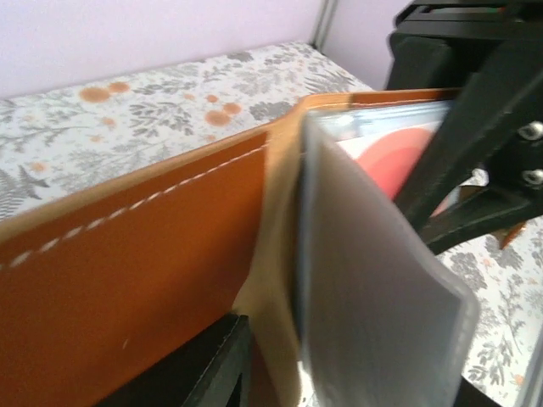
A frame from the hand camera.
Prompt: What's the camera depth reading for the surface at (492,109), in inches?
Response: Approx. 3.9 inches.

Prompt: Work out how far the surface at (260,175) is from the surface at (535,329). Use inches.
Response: Approx. 20.7 inches.

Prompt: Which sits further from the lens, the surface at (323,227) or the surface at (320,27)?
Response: The surface at (320,27).

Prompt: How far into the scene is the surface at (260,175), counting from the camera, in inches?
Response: Approx. 3.2 inches.

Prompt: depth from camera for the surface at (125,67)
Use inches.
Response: Approx. 24.3 inches.

